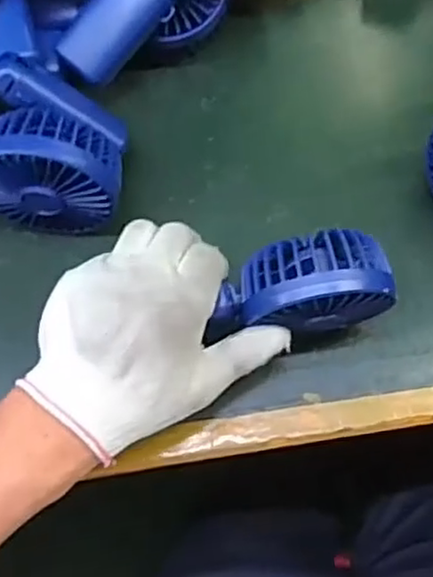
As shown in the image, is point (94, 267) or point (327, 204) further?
point (327, 204)

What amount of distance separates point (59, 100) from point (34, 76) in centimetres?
2.1

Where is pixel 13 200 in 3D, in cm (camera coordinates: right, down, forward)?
(-12.4, -5.5, 41.3)

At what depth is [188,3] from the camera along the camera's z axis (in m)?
0.46

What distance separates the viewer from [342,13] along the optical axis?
20.49 inches

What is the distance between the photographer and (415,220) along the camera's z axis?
45.3 centimetres

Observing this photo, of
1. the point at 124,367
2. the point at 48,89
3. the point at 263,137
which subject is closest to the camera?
the point at 124,367

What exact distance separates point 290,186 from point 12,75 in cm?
19.5

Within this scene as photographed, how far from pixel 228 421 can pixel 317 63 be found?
0.28 metres

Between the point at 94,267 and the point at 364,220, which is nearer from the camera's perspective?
the point at 94,267

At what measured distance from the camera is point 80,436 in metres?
0.35

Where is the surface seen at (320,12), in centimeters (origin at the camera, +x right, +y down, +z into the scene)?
(8.5, -22.4, 52.0)

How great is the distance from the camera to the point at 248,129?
0.48m

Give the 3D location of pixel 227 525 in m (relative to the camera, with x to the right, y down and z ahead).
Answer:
(0.012, 0.227, 0.665)

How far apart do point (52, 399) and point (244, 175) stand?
0.21 meters

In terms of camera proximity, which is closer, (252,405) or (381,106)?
(252,405)

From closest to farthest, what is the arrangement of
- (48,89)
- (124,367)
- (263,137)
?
1. (124,367)
2. (48,89)
3. (263,137)

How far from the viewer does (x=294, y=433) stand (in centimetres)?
40.9

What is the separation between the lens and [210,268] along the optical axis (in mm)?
376

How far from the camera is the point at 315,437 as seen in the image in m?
0.41

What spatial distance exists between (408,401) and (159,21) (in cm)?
30.2

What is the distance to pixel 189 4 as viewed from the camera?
46.4 centimetres

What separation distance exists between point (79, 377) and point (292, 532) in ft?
1.32
